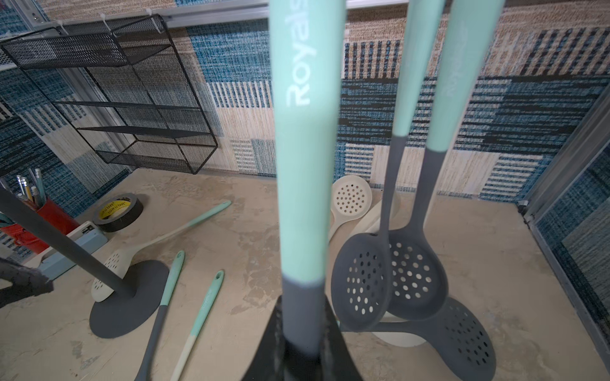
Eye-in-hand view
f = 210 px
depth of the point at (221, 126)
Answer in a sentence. The depth is 61.8 centimeters.
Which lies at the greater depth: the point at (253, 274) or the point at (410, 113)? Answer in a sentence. The point at (253, 274) is deeper.
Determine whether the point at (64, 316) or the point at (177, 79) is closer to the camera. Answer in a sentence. The point at (64, 316) is nearer.
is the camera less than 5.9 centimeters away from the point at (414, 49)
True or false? False
